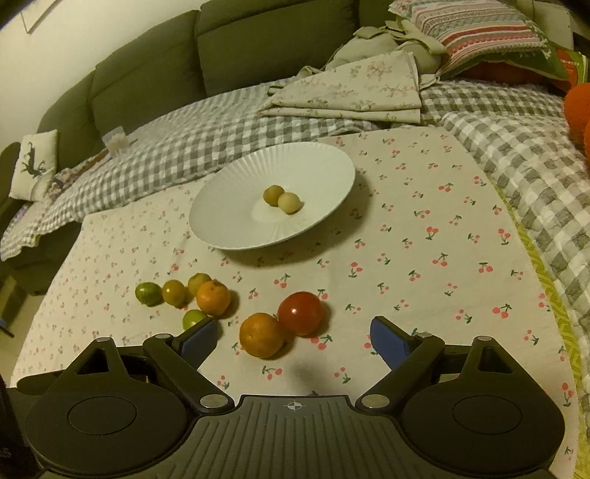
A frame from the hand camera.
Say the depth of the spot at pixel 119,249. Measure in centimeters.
41.6 cm
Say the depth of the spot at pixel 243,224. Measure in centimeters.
33.6 cm
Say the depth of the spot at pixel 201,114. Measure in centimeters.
66.7 cm
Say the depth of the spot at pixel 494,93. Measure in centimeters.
36.8 cm
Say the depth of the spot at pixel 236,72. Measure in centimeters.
78.4 cm
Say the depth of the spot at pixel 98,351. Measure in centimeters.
6.9 cm
